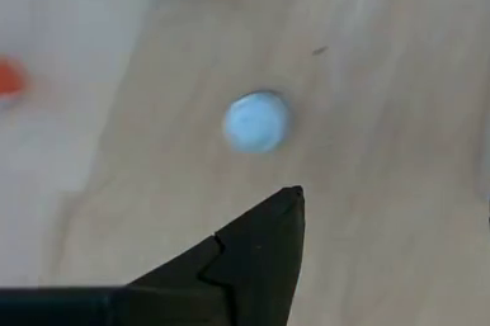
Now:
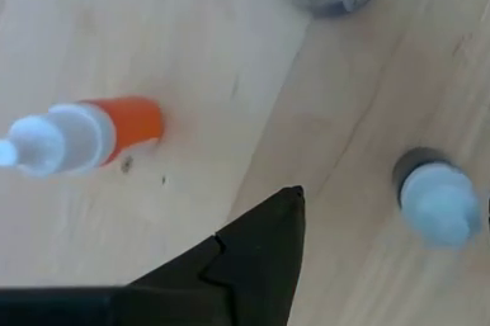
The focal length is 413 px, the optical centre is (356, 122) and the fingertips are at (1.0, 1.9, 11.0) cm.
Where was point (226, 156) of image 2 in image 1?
[85, 108]
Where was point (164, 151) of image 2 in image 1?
[25, 107]
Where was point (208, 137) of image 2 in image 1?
[67, 91]
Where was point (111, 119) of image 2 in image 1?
out of view
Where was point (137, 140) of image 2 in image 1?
out of view
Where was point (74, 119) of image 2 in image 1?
out of view
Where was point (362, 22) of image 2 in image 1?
out of view
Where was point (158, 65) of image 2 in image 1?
[9, 25]
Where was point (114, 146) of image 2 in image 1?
out of view
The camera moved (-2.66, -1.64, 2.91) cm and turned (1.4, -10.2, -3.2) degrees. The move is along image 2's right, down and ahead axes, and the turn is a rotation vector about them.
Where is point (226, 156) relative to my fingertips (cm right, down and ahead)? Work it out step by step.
Same point in image 1: (85, 108)
Lens distortion: small
Corrected for the turn = (85, 108) rotated by (-1.4, 10.2, 3.2) degrees = (181, 107)
Shift in y = 107 - 156 = -49 px
Pixels from centre = 107 - 122 = -15 px
Depth = (focal length * move down - pixels from centre * move ahead) / shift = (413 * (-1.64) - (-15) * 2.91) / (-49) = (-677.32 - (-43.65)) / (-49) = -633.67 / (-49) = 12.9 cm
Right of the camera = (x - centre x) * depth / focal length = (226 - 356) * 12.9 / 413 = -4.1 cm
Down from the camera = (y - centre y) * depth / focal length = (156 - 122) * 12.9 / 413 = 1.1 cm
Offset = (right, down, depth) - fingertips = (-4.1, 1.1, 12.9) - (1.0, 1.9, 11.0) = (-5.1, -0.8, 1.9) cm
Between the fingers? no
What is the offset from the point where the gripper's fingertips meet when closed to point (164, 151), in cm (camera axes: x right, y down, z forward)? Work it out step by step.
Same point in image 1: (25, 107)
Lens distortion: small
Corrected for the turn = (25, 107) rotated by (-1.4, 10.2, 3.2) degrees = (133, 104)
Shift in y = 104 - 151 = -47 px
Pixels from centre = 104 - 122 = -18 px
Depth = (focal length * move down - pixels from centre * move ahead) / shift = (413 * (-1.64) - (-18) * 2.91) / (-47) = (-677.32 - (-52.38)) / (-47) = -624.94 / (-47) = 13.3 cm
Right of the camera = (x - centre x) * depth / focal length = (164 - 356) * 13.3 / 413 = -6.2 cm
Down from the camera = (y - centre y) * depth / focal length = (151 - 122) * 13.3 / 413 = 0.9 cm
Offset = (right, down, depth) - fingertips = (-6.2, 0.9, 13.3) - (1.0, 1.9, 11.0) = (-7.2, -1.0, 2.3) cm
Between the fingers? no
